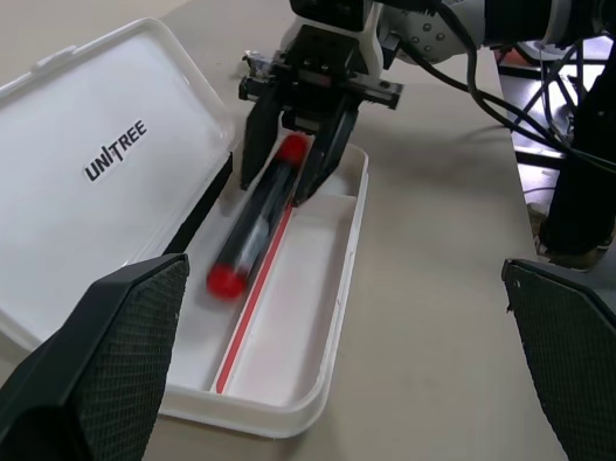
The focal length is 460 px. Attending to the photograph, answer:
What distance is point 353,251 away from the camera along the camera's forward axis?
0.240 metres

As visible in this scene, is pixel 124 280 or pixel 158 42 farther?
pixel 158 42

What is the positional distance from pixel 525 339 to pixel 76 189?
0.598 ft

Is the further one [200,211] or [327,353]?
[200,211]

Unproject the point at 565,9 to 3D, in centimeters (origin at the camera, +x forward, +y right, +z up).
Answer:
(28.4, 15.9, 13.7)

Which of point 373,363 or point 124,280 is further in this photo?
point 373,363

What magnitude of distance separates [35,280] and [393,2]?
0.205m

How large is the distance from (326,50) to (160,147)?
0.343 feet

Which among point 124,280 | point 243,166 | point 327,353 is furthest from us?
point 243,166

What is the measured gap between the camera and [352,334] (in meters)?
0.207

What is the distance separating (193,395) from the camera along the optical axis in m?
0.162

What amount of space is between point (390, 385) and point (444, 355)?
31mm

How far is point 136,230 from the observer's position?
21.7cm

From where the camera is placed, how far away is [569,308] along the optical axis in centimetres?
7.5

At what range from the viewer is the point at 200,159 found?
10.59 inches

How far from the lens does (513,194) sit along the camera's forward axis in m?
0.308

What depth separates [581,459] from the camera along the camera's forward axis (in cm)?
7.1

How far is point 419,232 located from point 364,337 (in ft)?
0.281

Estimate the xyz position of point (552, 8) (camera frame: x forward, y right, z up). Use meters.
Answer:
(0.284, 0.151, 0.137)

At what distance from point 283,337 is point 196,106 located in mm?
151

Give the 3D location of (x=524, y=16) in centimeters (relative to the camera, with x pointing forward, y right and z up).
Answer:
(29.0, 13.6, 13.5)

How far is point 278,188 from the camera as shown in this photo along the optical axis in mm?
249

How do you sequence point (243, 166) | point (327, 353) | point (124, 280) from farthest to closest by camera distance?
point (243, 166) → point (327, 353) → point (124, 280)
